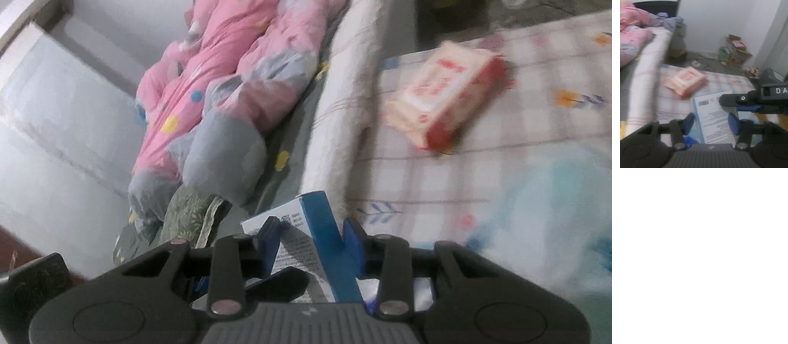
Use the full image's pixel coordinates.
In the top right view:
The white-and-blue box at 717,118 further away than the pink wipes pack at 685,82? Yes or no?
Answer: no
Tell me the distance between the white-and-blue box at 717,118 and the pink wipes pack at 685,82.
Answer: 12.9 inches
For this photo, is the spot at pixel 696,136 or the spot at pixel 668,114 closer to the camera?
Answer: the spot at pixel 696,136
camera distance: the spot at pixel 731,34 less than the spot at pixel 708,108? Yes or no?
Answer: no
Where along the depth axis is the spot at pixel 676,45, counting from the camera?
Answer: 70.5 inches
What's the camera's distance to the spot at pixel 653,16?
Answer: 47.6 inches
